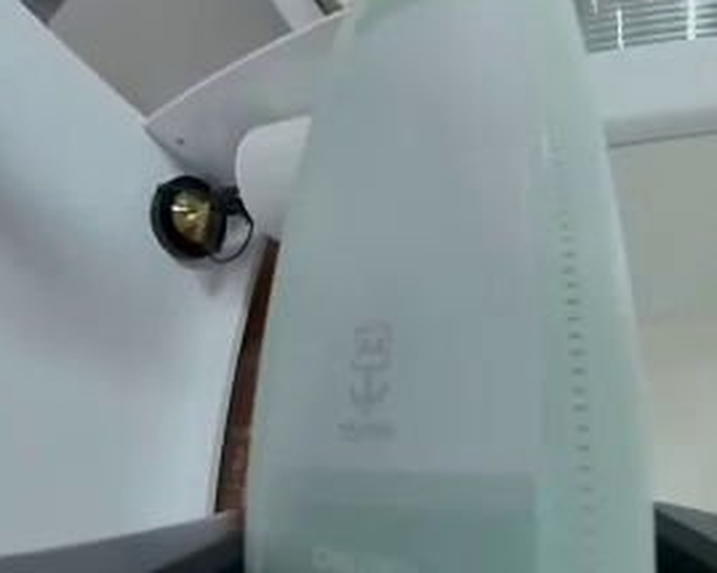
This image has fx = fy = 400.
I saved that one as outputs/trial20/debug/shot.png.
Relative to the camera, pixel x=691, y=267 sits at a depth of 21cm.
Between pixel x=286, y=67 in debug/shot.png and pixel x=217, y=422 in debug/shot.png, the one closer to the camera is pixel x=286, y=67 in debug/shot.png.
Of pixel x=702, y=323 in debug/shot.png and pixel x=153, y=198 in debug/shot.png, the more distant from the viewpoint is pixel x=153, y=198 in debug/shot.png.
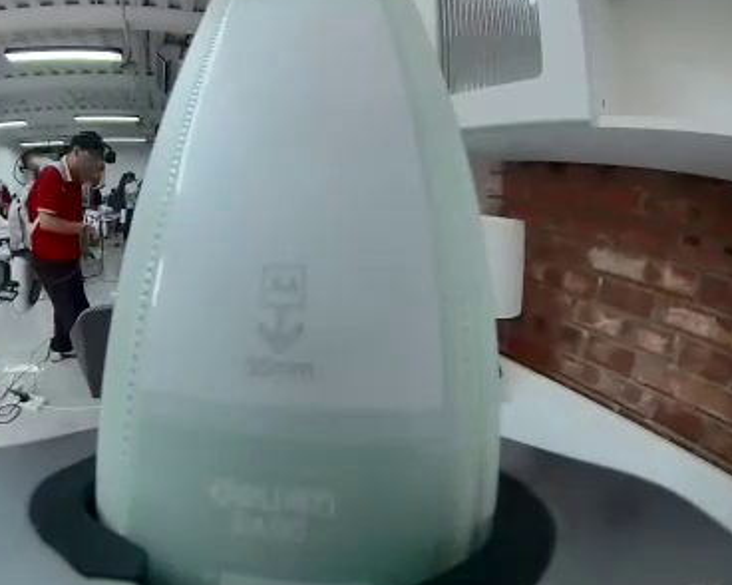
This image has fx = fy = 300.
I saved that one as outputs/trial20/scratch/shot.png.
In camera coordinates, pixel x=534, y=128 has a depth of 36cm.
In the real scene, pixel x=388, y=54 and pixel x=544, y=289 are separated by 71cm, point to point.
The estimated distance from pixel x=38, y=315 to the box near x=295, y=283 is 341cm.
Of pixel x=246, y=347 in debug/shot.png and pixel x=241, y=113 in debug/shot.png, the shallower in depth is pixel x=241, y=113 in debug/shot.png.
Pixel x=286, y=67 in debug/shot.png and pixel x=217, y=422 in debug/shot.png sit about 48cm from each other.
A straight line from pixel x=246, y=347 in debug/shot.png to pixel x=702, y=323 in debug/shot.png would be 62cm long.
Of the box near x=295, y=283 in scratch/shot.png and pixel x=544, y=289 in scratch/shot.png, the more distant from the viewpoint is pixel x=544, y=289 in scratch/shot.png.
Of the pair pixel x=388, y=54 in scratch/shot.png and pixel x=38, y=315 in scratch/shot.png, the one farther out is pixel x=38, y=315 in scratch/shot.png.
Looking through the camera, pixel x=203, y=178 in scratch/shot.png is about 6cm away.
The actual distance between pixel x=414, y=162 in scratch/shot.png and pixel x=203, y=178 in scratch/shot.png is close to 6cm.
